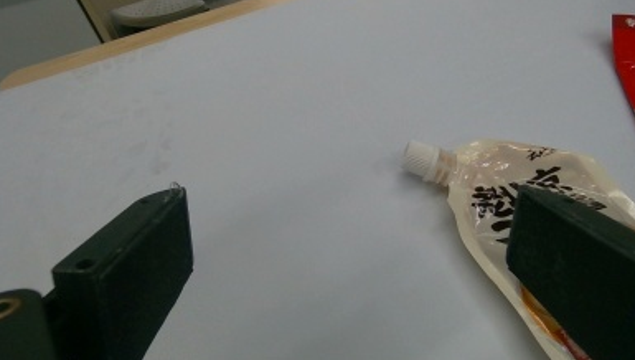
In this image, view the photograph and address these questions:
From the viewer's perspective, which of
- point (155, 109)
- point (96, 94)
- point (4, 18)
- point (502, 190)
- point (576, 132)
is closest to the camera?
point (502, 190)

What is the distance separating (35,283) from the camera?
0.18 metres

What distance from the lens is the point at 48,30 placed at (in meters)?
1.10

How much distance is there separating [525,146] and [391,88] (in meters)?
0.10

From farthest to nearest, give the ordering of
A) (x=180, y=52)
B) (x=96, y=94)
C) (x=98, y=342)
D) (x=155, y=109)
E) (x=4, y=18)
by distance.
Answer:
(x=4, y=18) > (x=180, y=52) > (x=96, y=94) > (x=155, y=109) > (x=98, y=342)

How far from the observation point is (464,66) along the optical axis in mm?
284

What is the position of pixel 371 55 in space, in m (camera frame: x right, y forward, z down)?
(0.046, 0.305, -0.106)

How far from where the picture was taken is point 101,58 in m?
0.37

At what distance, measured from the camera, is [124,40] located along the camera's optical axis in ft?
1.33

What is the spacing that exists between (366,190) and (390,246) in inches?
1.52

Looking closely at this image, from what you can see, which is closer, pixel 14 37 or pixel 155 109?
pixel 155 109

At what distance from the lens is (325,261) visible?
0.18 metres

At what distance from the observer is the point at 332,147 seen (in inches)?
9.27

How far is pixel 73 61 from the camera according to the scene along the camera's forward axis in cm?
37.3

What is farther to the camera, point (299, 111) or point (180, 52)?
point (180, 52)

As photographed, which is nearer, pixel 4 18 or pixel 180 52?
pixel 180 52

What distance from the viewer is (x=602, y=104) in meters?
0.24

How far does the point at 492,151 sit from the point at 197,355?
19.0 cm

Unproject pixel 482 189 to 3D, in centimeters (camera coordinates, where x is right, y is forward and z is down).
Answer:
(8.8, 19.2, 0.5)

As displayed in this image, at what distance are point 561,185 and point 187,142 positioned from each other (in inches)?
9.15

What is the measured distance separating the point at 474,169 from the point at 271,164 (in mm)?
121

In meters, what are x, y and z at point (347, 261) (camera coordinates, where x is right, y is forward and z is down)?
(0.015, 0.180, 0.041)

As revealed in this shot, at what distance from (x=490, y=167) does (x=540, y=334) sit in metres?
0.09
